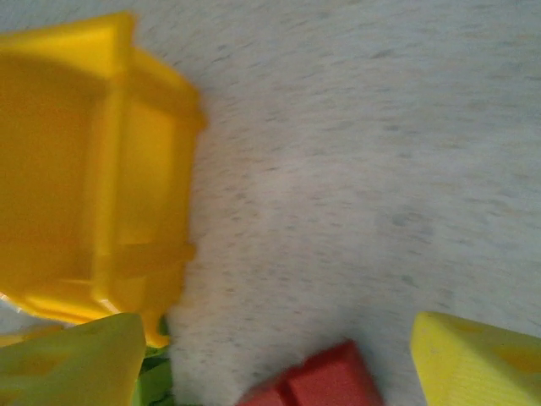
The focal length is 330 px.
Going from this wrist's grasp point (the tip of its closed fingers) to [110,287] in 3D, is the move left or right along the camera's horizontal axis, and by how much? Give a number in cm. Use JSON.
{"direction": "left", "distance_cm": 7.8}

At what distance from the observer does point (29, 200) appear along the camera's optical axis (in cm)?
22.1

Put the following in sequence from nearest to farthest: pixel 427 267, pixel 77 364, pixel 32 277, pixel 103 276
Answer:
1. pixel 77 364
2. pixel 103 276
3. pixel 427 267
4. pixel 32 277

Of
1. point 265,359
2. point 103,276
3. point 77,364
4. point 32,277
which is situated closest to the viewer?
point 77,364

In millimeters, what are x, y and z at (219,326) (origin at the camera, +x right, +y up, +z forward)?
(-35, -80, 218)

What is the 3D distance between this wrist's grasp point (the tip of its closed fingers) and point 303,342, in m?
0.116

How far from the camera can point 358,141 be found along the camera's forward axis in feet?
0.632

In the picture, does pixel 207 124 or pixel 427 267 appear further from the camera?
pixel 207 124

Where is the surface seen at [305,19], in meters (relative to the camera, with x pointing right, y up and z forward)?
(0.021, 0.119, 0.208)

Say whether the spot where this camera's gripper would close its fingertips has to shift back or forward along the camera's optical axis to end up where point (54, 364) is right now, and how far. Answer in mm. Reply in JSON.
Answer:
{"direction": "back", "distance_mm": 28}

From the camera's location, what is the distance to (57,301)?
210 mm

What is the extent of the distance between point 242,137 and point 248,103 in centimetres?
2.3

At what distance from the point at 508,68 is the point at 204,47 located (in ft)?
0.611

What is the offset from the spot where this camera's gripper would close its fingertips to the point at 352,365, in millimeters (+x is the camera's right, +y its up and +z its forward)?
(39, -44, 69)

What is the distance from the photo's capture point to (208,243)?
22.4 centimetres

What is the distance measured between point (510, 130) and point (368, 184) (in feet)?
0.243

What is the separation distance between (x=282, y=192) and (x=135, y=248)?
91mm

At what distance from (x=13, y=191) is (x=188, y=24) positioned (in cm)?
16.6

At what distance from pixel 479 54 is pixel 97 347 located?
210 mm

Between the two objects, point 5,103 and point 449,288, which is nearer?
point 449,288

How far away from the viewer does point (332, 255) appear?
0.194 m

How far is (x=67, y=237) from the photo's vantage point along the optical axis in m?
0.250

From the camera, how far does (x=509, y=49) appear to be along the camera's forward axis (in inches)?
6.61

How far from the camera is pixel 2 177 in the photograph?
8.11 inches

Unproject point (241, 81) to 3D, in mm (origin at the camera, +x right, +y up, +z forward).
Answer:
(-21, 84, 222)

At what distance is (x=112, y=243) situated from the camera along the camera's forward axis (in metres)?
0.155

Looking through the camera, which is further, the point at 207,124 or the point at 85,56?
the point at 207,124
